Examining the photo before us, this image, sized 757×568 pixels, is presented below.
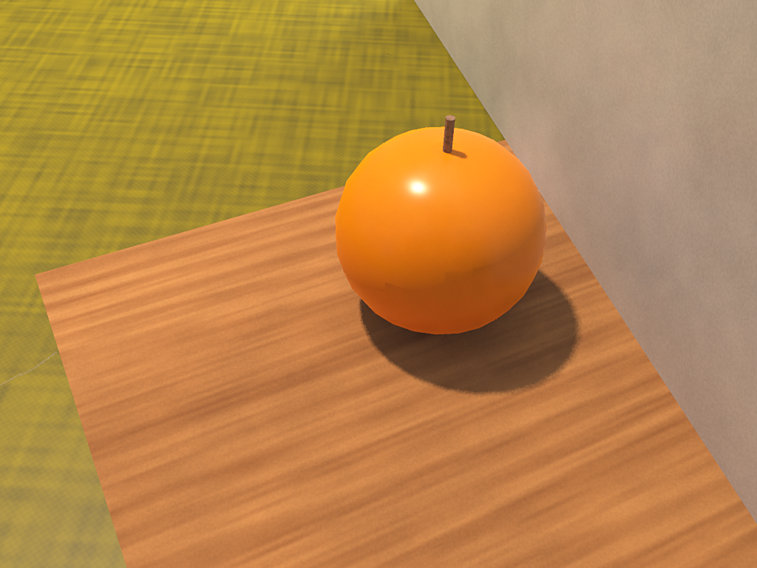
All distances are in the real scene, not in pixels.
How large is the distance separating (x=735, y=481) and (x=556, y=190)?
11.6cm

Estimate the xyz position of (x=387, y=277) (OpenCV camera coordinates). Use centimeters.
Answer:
(0.2, -0.2, 22.1)

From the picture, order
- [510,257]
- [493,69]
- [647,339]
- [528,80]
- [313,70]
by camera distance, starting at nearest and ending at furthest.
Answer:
1. [510,257]
2. [647,339]
3. [528,80]
4. [493,69]
5. [313,70]

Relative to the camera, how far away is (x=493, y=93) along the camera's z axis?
0.332m

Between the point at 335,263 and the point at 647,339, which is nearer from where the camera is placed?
the point at 647,339

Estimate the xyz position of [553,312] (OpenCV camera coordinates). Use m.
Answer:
(0.054, 0.009, 0.260)

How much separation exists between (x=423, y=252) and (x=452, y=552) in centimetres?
7.4

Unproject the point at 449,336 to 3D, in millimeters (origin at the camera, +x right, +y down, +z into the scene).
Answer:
(21, 16, 251)

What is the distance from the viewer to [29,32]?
0.382 m

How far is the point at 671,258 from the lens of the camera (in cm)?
22.6

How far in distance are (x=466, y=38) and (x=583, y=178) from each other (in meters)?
0.111

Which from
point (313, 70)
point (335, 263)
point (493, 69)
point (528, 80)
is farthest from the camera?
point (313, 70)

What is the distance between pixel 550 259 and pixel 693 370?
0.067 metres

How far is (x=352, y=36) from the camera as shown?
1.266 feet

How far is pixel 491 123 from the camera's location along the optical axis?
33.6cm

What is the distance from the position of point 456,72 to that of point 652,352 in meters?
0.170

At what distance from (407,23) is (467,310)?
0.216 m

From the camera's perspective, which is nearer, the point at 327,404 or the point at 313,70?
the point at 327,404

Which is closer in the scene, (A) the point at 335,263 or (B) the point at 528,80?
(A) the point at 335,263

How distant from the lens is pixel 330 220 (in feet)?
0.949

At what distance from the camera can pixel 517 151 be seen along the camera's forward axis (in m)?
0.317

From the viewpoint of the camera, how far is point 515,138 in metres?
0.317

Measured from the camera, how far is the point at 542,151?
296 mm
